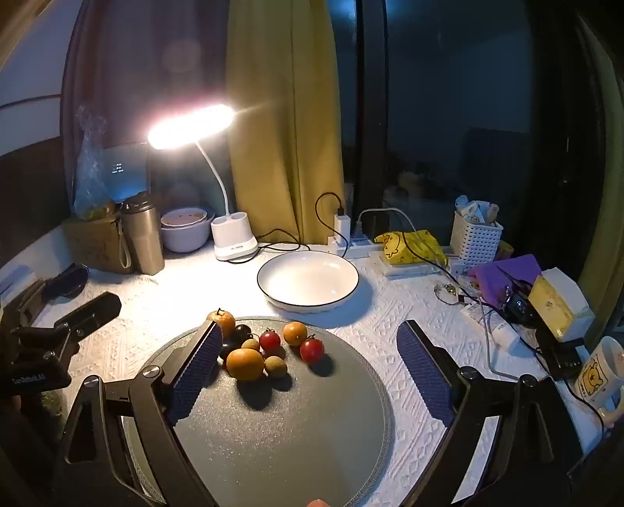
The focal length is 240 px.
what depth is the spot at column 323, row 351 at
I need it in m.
0.279m

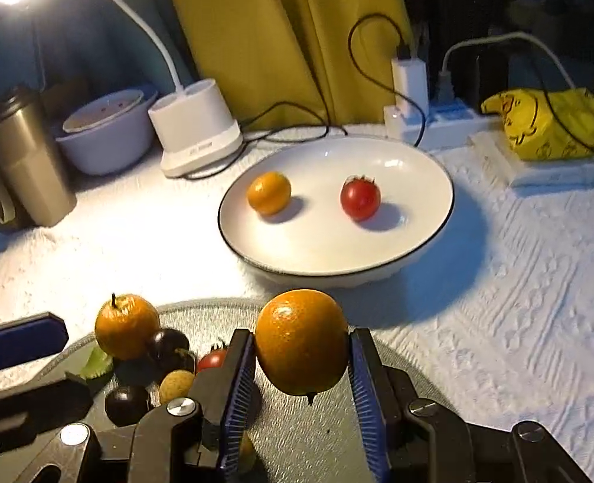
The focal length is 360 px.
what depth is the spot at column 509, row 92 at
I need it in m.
0.275m

